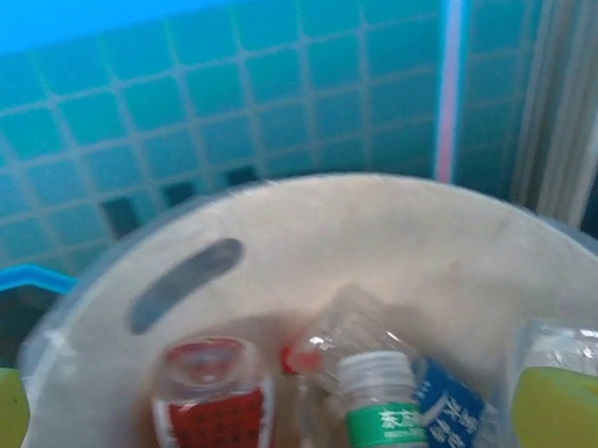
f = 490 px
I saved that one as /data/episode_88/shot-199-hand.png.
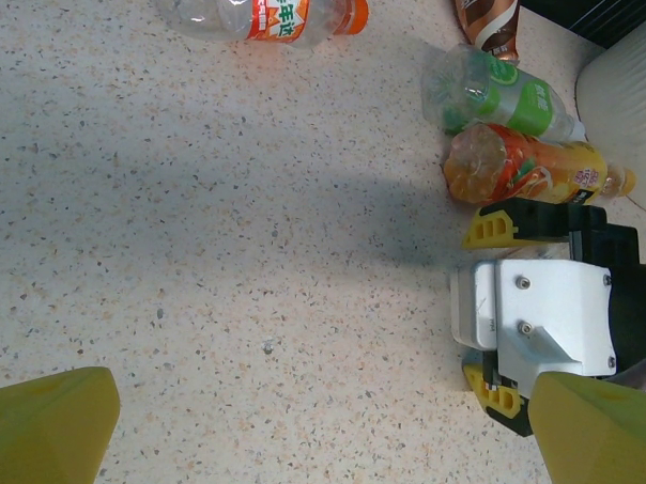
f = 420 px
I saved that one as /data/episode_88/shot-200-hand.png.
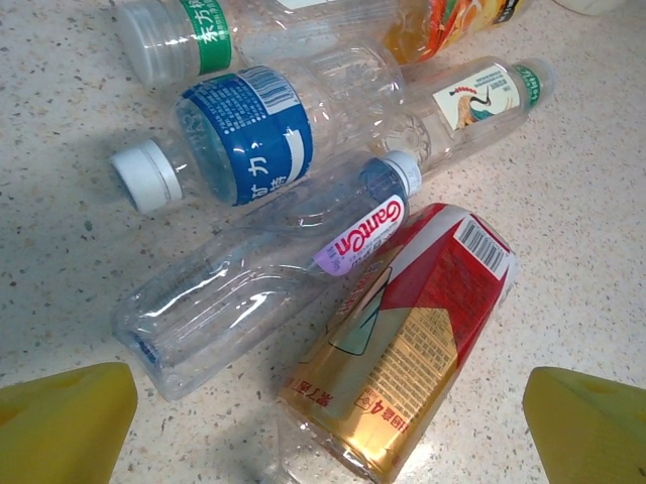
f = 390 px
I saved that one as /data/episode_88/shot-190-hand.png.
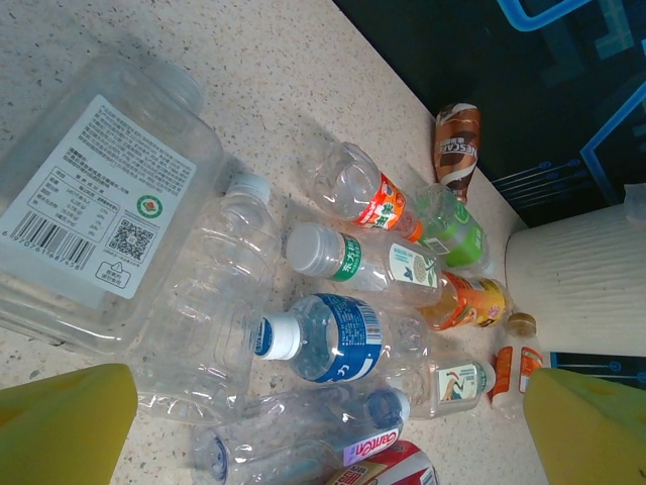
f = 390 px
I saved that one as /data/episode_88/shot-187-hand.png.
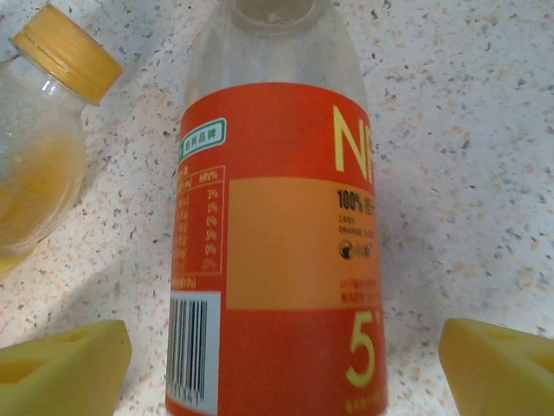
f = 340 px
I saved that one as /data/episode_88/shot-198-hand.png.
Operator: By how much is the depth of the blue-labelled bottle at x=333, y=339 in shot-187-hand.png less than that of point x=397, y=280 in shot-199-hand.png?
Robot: 2.8 inches
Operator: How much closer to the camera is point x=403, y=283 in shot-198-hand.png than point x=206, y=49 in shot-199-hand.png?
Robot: 6.1 inches
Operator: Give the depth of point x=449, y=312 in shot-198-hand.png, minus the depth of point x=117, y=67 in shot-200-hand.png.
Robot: -5.4 inches
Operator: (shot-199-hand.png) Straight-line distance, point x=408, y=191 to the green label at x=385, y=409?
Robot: 4.8 inches
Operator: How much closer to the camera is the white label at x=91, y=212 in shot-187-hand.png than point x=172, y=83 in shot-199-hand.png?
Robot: 4.1 inches
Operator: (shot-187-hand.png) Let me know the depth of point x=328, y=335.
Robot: 10.4 inches
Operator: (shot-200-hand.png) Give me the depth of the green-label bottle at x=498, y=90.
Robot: 13.0 inches
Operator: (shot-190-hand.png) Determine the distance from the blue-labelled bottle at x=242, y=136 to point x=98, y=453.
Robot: 5.2 inches
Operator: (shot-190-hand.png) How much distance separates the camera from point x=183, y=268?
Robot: 7.1 inches
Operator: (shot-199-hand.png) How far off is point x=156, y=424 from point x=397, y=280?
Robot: 6.8 inches
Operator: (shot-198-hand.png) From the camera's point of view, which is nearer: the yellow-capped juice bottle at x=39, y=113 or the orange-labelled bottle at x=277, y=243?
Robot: the orange-labelled bottle
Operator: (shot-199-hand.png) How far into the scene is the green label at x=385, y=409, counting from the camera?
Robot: 10.3 inches
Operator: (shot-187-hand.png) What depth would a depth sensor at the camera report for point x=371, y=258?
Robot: 12.6 inches
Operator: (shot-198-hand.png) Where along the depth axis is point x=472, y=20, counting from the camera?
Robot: 5.1 inches
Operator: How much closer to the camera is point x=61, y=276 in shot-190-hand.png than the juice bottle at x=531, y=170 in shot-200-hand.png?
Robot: 4.8 inches
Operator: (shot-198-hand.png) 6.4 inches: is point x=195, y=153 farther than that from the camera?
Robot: no
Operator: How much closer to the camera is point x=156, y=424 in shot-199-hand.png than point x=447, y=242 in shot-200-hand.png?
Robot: 2.9 inches
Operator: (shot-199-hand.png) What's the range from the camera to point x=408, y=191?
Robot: 11.6 inches
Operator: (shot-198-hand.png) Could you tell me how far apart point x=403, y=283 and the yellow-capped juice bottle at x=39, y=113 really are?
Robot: 5.7 inches
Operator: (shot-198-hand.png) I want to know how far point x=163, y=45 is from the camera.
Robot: 6.0 inches
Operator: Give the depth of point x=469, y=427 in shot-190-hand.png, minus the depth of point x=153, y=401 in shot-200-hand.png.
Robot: 1.5 inches
